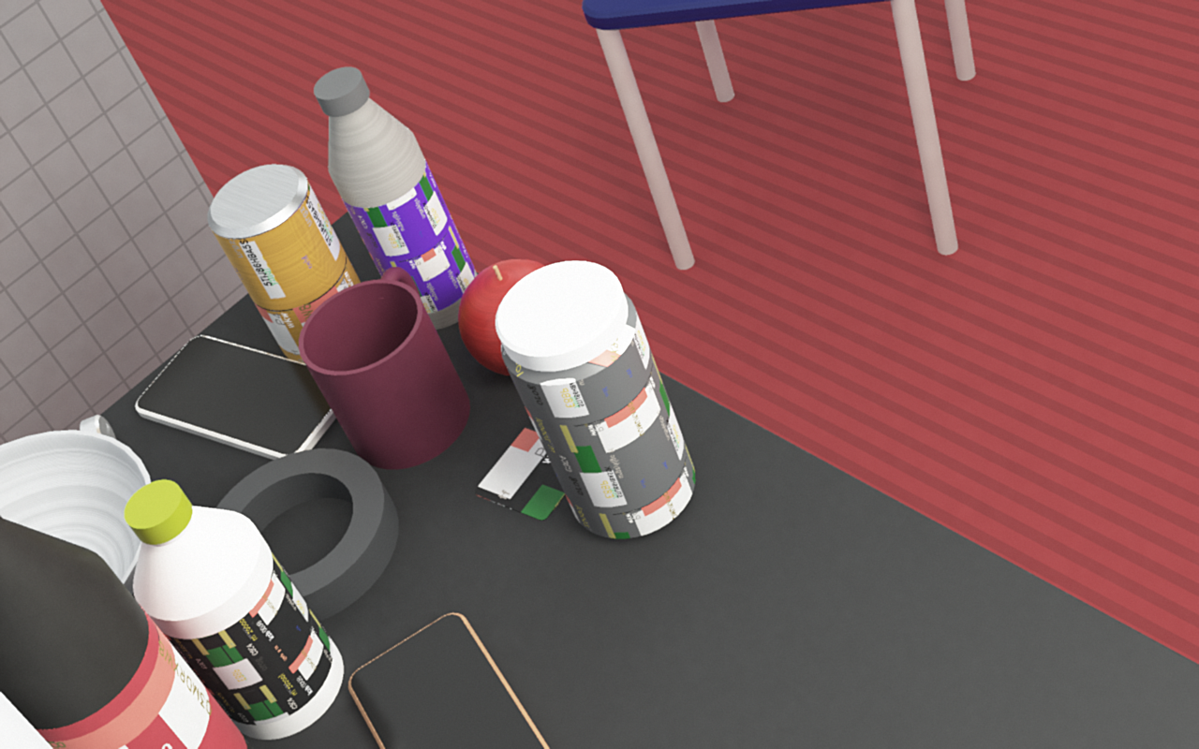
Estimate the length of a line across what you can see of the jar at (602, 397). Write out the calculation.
Physical span ≈ 7.0 cm
Edges: (535, 428), (658, 372)
Apparent span = √((658 − 535)² + (428 − 372)²) = 135 px
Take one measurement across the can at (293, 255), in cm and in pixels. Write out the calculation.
Physical span ≈ 6.5 cm
Edges: (243, 285), (334, 232)
Apparent span = √((334 − 243)² + (285 − 232)²) = 105 px
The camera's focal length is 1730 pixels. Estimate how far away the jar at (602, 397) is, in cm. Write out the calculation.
Distance from the camera = focal length × physical span ÷ apparent span = 1730 × 7.0 ÷ 135 = 89.7 cm
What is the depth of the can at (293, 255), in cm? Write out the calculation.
Distance from the camera = focal length × physical span ÷ apparent span = 1730 × 6.5 ÷ 105 = 107.1 cm
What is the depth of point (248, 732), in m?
0.928
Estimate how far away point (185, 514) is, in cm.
84.0
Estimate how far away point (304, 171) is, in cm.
295.0
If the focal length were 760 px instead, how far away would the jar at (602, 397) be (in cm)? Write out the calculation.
Distance from the camera = focal length × physical span ÷ apparent span = 760 × 7.0 ÷ 135 = 39.4 cm
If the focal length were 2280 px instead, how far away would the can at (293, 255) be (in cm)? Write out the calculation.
Distance from the camera = focal length × physical span ÷ apparent span = 2280 × 6.5 ÷ 105 = 141.1 cm
